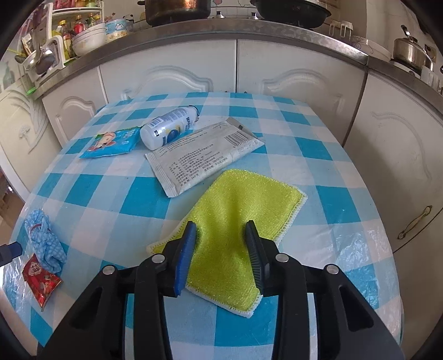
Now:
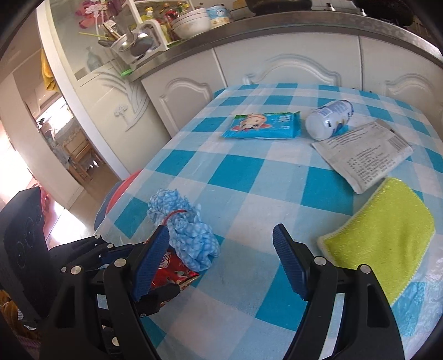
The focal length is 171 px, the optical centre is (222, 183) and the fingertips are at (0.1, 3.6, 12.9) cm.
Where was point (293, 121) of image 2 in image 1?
[135, 135]
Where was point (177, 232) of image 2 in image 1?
[32, 240]
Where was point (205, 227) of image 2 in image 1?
[49, 236]
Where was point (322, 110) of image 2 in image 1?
[153, 121]
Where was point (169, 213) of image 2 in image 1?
[32, 227]
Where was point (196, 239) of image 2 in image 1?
[40, 244]
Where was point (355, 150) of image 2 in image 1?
[180, 154]
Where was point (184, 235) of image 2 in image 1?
[34, 241]
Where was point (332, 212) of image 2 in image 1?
[144, 217]
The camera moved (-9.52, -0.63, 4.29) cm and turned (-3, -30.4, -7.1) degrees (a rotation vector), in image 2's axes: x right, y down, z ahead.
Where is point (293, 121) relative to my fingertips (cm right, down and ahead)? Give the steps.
Match in image 1: (135, 135)
Lens distortion: too large to triangulate
Estimated depth ~ 22.7 cm
Right of the camera ~ 10.5 cm
Down from the camera ~ -9.2 cm
From the fingertips = (right, down, depth) - fingertips = (10.5, -9.2, 22.7) - (0.1, 3.6, 12.9) = (10.4, -12.8, 9.8) cm
Between the fingers? no
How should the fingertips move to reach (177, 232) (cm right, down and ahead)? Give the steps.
Match in image 1: (32, 240)
Lens distortion: too large to triangulate
Estimated depth ~ 12.6 cm
Right of the camera ~ -3.5 cm
Down from the camera ~ 3.9 cm
From the fingertips = (right, down, depth) - fingertips = (-3.5, 3.9, 12.6) - (0.1, 3.6, 12.9) = (-3.6, 0.3, -0.3) cm
Between the fingers? maybe
